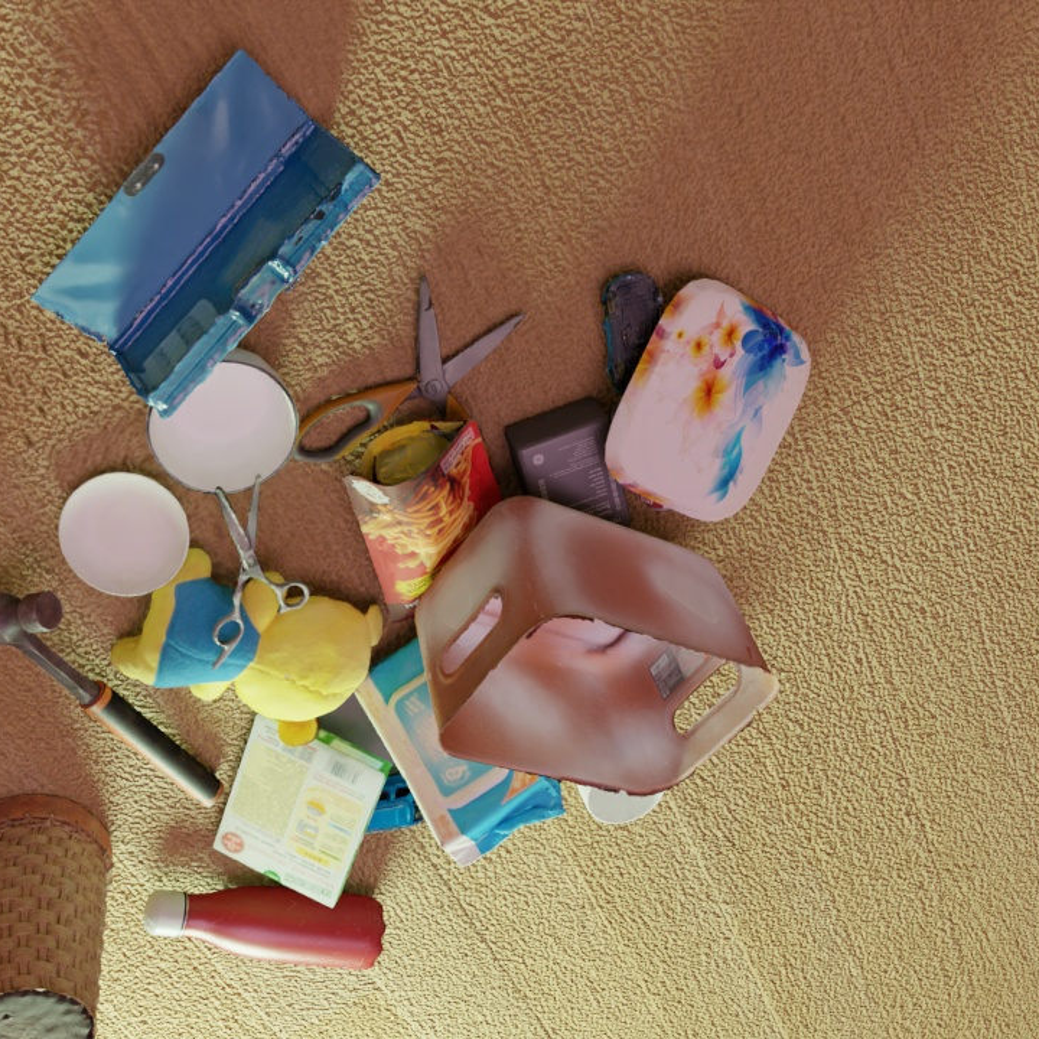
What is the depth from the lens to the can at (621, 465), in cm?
114.9
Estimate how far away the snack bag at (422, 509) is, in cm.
113.4
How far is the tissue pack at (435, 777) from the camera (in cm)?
117.7
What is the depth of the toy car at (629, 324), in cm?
109.6
